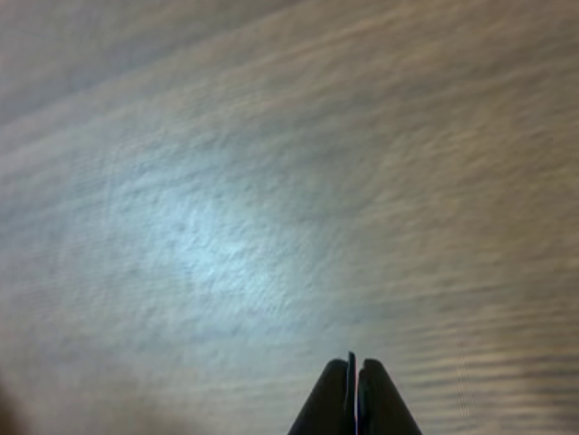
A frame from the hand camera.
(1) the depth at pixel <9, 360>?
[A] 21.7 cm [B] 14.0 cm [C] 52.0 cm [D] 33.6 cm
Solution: [A] 21.7 cm
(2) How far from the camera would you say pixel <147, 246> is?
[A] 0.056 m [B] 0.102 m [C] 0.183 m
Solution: [C] 0.183 m
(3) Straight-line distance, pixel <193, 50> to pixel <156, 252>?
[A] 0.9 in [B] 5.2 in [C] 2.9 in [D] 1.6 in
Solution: [C] 2.9 in
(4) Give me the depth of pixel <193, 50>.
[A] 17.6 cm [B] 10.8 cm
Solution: [A] 17.6 cm
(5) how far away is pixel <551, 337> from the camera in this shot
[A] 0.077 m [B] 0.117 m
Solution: [B] 0.117 m
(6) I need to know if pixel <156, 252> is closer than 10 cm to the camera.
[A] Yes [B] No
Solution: [B] No
